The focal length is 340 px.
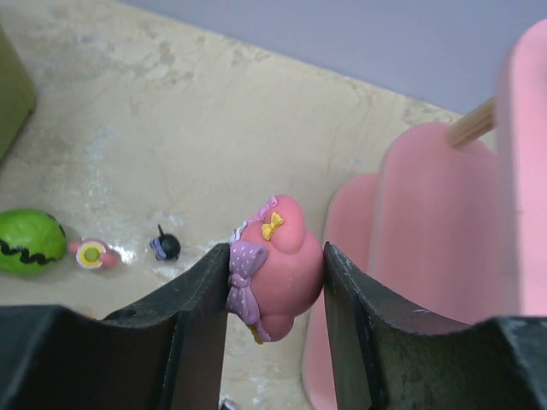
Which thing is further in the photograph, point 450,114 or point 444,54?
point 450,114

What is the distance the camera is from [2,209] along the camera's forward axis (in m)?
0.447

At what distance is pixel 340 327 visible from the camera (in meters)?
0.104

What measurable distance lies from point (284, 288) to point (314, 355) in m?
0.381

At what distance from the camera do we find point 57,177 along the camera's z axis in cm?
47.5

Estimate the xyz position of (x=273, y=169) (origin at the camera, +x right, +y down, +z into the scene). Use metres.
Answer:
(-0.012, -0.068, 0.560)

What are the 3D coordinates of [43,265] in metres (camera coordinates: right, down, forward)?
(-0.282, 0.065, 0.395)

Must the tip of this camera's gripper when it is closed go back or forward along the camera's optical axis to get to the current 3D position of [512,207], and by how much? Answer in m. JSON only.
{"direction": "forward", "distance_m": 0.048}

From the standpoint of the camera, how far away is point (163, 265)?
1.566 ft

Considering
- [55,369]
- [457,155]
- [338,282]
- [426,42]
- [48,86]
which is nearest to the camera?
[55,369]

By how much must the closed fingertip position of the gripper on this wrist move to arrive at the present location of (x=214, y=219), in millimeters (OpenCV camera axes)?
(-98, -4, 364)

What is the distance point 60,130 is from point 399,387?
57.6 cm

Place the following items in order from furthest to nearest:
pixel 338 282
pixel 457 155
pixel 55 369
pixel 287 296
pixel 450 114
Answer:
pixel 450 114
pixel 457 155
pixel 287 296
pixel 338 282
pixel 55 369

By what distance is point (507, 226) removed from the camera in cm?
19.7

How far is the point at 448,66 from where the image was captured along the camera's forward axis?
0.590 meters

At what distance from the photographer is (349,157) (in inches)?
23.72

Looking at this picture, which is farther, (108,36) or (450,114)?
(450,114)

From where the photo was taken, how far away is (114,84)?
534 millimetres

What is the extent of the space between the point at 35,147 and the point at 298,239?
51.0 centimetres

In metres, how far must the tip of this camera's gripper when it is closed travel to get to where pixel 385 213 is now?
0.242

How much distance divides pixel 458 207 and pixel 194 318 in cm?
38.2

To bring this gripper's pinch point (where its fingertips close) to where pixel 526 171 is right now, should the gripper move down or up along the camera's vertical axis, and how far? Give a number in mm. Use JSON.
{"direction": "up", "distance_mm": 42}

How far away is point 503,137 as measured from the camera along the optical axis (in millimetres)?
217

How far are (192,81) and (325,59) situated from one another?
0.815ft

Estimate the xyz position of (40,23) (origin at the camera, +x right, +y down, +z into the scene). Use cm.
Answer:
(-38.4, -29.9, 53.2)

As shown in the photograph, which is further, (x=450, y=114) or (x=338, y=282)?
(x=450, y=114)

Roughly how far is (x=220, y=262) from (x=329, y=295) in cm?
4.2
